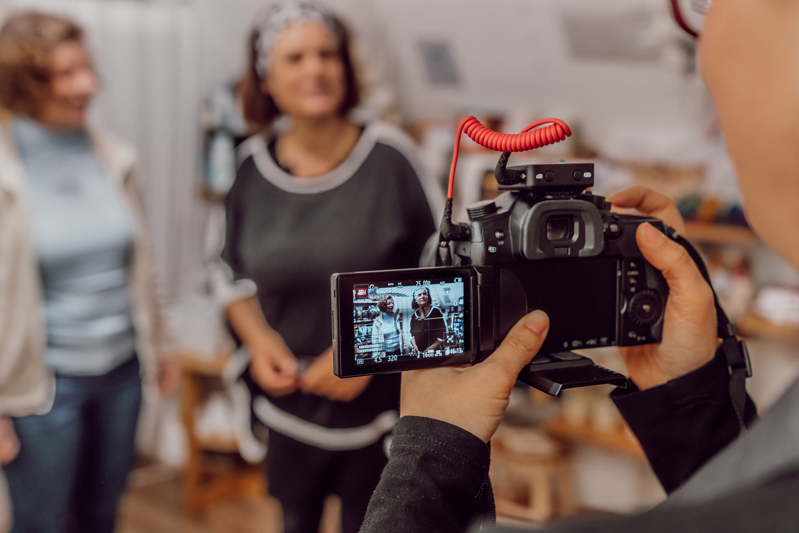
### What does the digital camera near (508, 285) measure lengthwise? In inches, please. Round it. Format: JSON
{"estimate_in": 8}

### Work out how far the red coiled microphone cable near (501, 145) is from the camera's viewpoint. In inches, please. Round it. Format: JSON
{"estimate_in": 19}

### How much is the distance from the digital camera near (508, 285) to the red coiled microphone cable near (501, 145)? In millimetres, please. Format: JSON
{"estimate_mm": 100}

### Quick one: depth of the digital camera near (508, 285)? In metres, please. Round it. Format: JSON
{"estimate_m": 0.53}

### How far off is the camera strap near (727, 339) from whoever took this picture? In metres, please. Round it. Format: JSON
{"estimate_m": 0.57}

